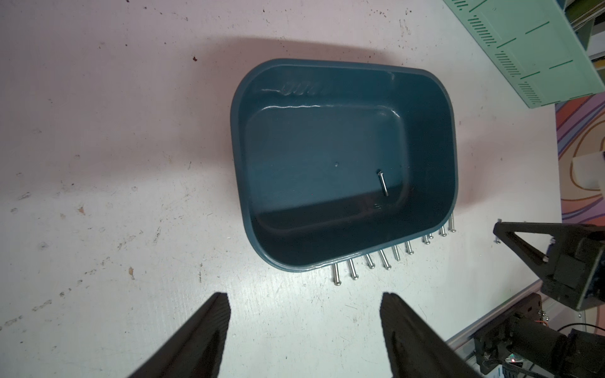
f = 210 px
- Does the end effector need a leftward or rightward shift to align with the screw at column 351, row 266?
- Right
- How much farther forward along the gripper's axis is the screw at column 351, row 266 than the fingertips? Answer in cm.
- 13.2 cm
